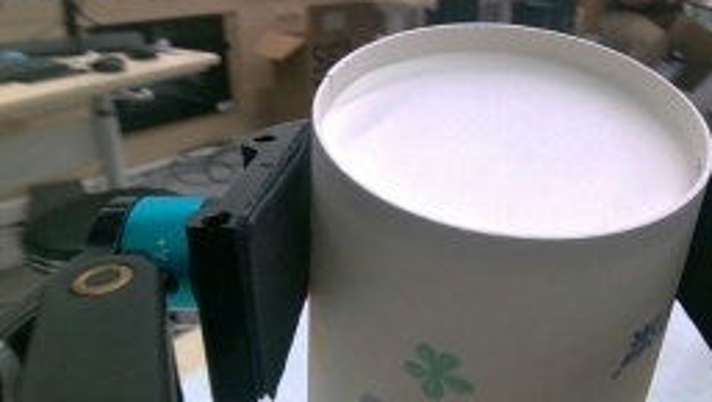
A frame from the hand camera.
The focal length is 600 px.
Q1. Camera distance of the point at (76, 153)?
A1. The depth is 191 cm.

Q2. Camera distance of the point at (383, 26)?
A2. The depth is 279 cm.

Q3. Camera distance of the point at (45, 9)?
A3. The depth is 223 cm.

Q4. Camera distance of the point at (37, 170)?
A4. The depth is 184 cm.

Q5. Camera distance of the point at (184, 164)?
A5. The depth is 272 cm.

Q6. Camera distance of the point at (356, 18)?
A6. The depth is 268 cm.

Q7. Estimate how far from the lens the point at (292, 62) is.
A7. Approximately 270 cm.

